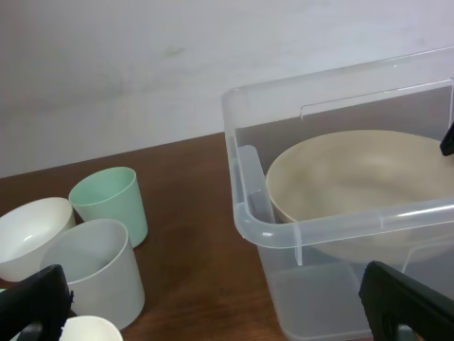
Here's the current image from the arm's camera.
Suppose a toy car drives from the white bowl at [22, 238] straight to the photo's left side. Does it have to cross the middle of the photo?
No.
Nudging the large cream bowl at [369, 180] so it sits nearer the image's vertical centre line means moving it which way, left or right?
Left.
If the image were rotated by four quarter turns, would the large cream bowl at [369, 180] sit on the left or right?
Right.
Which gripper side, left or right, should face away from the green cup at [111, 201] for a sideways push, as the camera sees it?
Right.
